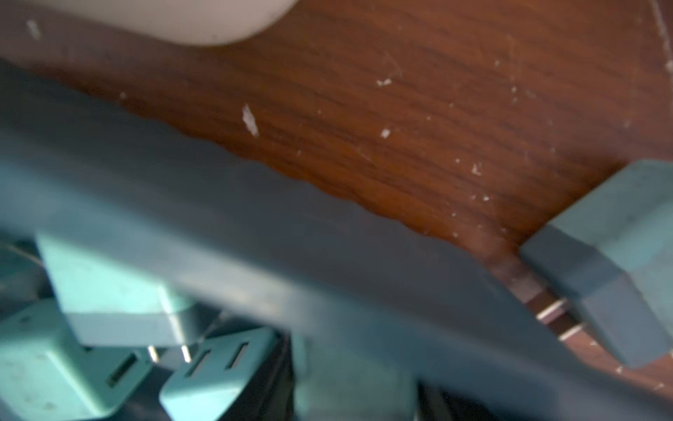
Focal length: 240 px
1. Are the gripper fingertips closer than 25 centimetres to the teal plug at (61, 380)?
yes
